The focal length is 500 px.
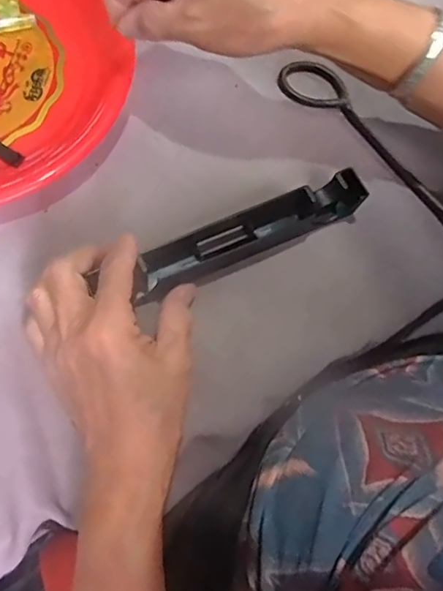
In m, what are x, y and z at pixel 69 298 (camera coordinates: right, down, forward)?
(-0.088, 0.002, 0.282)

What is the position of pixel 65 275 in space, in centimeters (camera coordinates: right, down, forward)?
(-9.2, -1.2, 28.7)

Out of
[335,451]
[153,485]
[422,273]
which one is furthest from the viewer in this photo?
[422,273]

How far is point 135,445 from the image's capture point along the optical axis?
26.4 centimetres

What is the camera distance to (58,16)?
387mm

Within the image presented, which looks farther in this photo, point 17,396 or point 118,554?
point 17,396

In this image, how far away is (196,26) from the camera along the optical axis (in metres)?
0.285

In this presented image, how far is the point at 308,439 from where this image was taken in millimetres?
358

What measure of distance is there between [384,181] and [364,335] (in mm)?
118

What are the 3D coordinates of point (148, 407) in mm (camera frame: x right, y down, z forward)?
(-40, 59, 268)

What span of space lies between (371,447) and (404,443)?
21 millimetres

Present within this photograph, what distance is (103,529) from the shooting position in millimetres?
253

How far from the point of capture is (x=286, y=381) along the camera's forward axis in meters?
0.347

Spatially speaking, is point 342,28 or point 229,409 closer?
point 342,28

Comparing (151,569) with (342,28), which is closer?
(151,569)

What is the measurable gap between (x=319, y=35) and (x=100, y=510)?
0.285m

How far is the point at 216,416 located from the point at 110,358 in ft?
0.310

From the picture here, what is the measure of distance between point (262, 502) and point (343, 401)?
8.9 centimetres

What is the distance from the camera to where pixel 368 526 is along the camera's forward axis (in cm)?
29.3

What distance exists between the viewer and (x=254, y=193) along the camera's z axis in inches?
14.65

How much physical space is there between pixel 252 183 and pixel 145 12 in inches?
5.38

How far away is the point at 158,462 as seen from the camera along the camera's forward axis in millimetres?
267

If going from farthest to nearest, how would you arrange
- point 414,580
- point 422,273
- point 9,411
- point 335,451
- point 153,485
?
point 422,273
point 335,451
point 9,411
point 153,485
point 414,580
